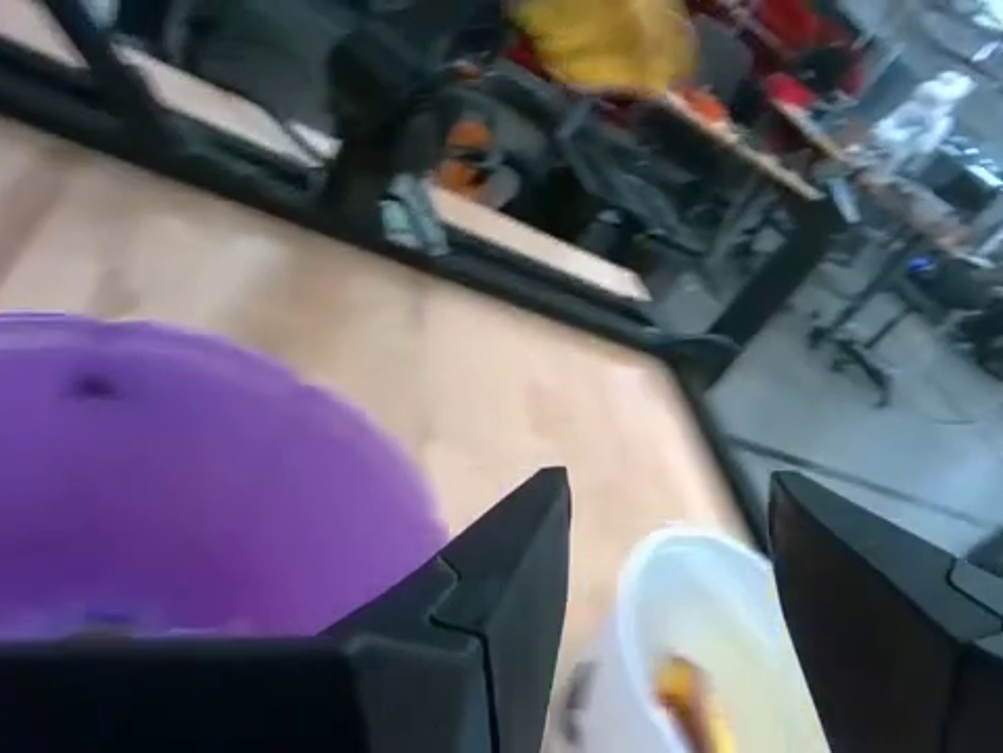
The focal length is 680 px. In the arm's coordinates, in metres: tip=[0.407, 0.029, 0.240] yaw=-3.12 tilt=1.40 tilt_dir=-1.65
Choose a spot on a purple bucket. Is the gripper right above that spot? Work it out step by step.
Purple bucket: at (141, 461)
Where the gripper would land: below the picture
Offset right in the picture: about -0.115 m
Offset up in the picture: about 0.108 m
Picture right, in the arm's axes = (cos(yaw), sin(yaw)) = (cos(-3.12), sin(-3.12)) = (-1.000, -0.022)
Picture up, in the arm's axes = (-sin(yaw), cos(yaw)) = (0.022, -1.000)
Move = offset right * picture right + offset up * picture up = -0.115 * (-1.000, -0.022) + 0.108 * (0.022, -1.000) = (0.117, -0.105) m
New position = tip + move = (0.407, 0.029) + (0.117, -0.105) = (0.524, -0.076) m
Distance to move = sqrt(0.117^2 + (-0.105)^2) = 0.157 m
Lined up (within 0.02 m)? 0.157 >= 0.02, so no
